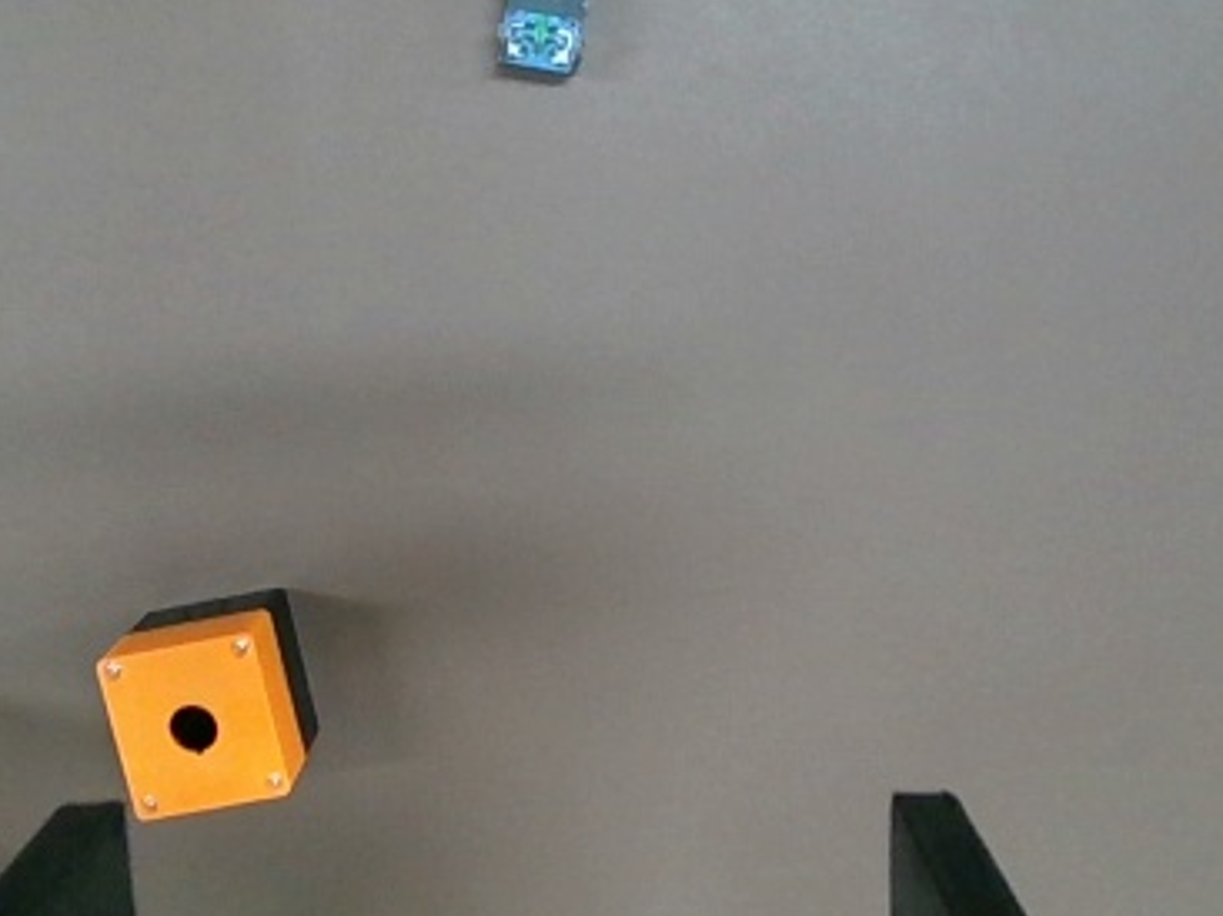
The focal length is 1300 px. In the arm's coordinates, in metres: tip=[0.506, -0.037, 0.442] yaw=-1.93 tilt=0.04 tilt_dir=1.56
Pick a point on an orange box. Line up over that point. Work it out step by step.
Orange box: at (205, 693)
Going straight down, the gripper lands at: (597, 353)
Gap right in the image ≈ -0.174 m
Gap up in the image ≈ -0.142 m
Image right, in the arm's axes = (cos(yaw), sin(yaw)) = (cos(-1.93), sin(-1.93)) = (-0.352, -0.936)
Image up, in the arm's axes = (-sin(yaw), cos(yaw)) = (0.936, -0.352)
Move = gap right × image right + gap up × image up = -0.174 × (-0.352, -0.936) + (-0.142) × (0.936, -0.352) = (-0.072, 0.213) m
Target = tip + move = (0.506, -0.037) + (-0.072, 0.213) = (0.434, 0.176) m
Length of the move = √((-0.072)² + 0.213²) = 0.225 m
Lined up already (within 0.02 m)? 0.225 ≥ 0.02, so no
